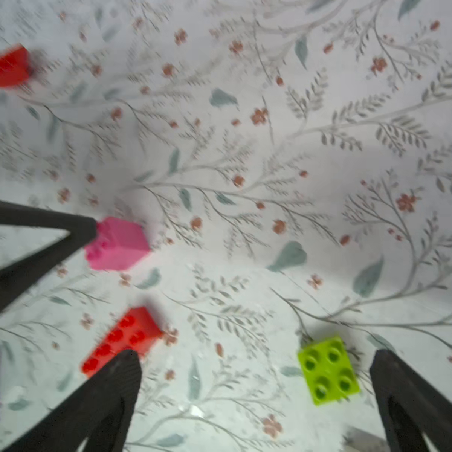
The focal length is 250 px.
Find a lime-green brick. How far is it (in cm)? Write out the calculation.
Location: (327, 369)
Edges: (305, 380), (350, 363)
Apparent size = √((350 - 305)² + (380 - 363)²) = 48 px
Physical size ≈ 3.1 cm
Depth = focal length × physical size / apparent size = 250 × 3.1 / 48 = 16.1 cm
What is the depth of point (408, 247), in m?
0.183
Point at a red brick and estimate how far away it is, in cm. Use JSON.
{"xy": [122, 340], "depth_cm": 21.4}
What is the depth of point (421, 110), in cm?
19.9
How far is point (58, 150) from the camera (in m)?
0.306
